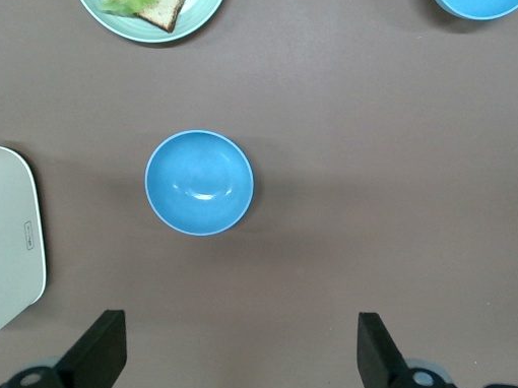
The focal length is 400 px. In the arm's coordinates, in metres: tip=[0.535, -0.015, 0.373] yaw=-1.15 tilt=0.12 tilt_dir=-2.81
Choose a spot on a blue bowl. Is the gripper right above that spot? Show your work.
Blue bowl: pixel (198, 173)
Where the gripper would land: (263, 158)
Gap right in the picture ≈ -0.087 m
Gap up in the picture ≈ -0.017 m
Picture right, in the arm's axes = (cos(yaw), sin(yaw)) = (cos(-1.15), sin(-1.15)) = (0.408, -0.913)
Picture up, in the arm's axes = (-sin(yaw), cos(yaw)) = (0.913, 0.408)
Move = gap right × picture right + gap up × picture up = -0.087 × (0.408, -0.913) + (-0.017) × (0.913, 0.408) = (-0.051, 0.072) m
Target = tip + move = (0.535, -0.015) + (-0.051, 0.072) = (0.484, 0.057) m
Distance to move = √((-0.051)² + 0.072²) = 0.088 m
Lined up (within 0.02 m)? 0.088 ≥ 0.02, so no
